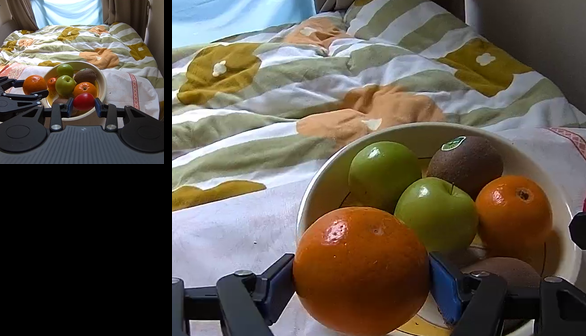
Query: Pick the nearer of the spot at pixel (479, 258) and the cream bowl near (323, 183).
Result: Going with the spot at pixel (479, 258).
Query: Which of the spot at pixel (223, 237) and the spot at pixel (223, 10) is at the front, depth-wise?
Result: Looks like the spot at pixel (223, 237).
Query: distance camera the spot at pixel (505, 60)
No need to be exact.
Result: 77 centimetres or so.
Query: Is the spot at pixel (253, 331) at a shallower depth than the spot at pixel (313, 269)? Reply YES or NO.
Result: YES
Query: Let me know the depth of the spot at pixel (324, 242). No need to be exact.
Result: About 12 centimetres.
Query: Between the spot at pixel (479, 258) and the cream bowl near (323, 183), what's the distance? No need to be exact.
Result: 13 centimetres or so.
